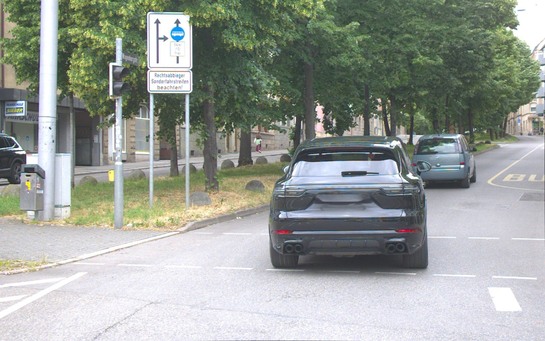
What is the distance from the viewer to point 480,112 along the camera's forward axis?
72996 millimetres

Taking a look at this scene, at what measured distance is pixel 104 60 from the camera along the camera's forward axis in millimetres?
20057

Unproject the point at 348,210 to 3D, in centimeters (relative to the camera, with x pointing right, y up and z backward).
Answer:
(89, -50, -1108)

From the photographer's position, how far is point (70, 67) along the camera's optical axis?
2272 cm

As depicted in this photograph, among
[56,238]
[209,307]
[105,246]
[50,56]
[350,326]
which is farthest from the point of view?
[50,56]

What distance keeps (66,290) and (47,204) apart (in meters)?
7.56

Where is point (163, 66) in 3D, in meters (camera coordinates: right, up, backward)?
(-2.14, 1.98, -19.35)

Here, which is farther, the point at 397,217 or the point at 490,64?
the point at 490,64

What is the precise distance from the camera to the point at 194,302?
9.86m

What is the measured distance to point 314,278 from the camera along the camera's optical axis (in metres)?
11.6

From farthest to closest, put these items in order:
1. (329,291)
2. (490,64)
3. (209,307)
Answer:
(490,64)
(329,291)
(209,307)

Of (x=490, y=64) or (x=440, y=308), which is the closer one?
(x=440, y=308)

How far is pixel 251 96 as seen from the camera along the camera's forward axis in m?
23.7

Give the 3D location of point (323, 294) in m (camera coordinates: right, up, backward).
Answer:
(0.57, -1.36, -10.47)

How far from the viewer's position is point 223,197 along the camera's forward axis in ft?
72.2

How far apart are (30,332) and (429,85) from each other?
35.3 meters

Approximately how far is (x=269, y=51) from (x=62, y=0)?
599cm

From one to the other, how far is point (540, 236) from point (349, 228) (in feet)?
19.9

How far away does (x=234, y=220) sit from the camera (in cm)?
1927

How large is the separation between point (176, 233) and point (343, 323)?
8.46 metres

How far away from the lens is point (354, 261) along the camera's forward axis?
1145cm

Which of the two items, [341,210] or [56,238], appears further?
[56,238]

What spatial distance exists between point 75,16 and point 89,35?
5.18ft
